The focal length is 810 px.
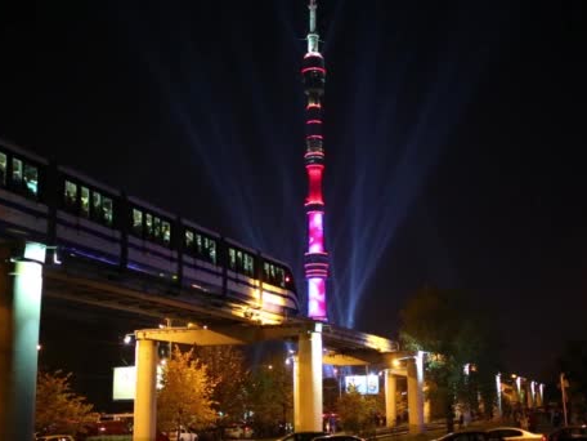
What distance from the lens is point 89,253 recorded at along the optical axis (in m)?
35.6

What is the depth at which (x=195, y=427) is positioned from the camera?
207 feet

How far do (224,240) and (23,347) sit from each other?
67.3 feet

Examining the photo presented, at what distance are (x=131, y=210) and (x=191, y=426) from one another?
93.9 feet

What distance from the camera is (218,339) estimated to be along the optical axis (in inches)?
2367

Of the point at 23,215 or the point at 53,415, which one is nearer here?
the point at 23,215

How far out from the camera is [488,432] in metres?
31.6

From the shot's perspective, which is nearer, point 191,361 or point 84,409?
point 84,409

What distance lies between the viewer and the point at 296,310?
61.5 metres

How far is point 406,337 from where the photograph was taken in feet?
245

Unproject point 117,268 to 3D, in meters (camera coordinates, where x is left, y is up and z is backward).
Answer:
(8.09, -2.22, -37.41)

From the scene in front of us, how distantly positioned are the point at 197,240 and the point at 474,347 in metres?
34.0

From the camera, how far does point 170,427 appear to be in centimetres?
6166

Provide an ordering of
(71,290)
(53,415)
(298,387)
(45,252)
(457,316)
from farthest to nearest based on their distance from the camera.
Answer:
(457,316)
(298,387)
(53,415)
(71,290)
(45,252)

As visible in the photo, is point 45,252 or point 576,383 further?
point 576,383

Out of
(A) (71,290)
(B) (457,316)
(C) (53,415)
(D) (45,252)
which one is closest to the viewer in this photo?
(D) (45,252)

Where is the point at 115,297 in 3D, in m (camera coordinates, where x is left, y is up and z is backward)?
(9.47, -4.07, -43.16)

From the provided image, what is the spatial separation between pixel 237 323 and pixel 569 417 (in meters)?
34.3

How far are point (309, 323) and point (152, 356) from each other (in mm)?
11889

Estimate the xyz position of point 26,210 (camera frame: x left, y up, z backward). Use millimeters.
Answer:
(10331, 373, -31524)

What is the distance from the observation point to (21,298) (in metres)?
30.2

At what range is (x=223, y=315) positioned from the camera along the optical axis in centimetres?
5157

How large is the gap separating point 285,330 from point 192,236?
17.4 metres
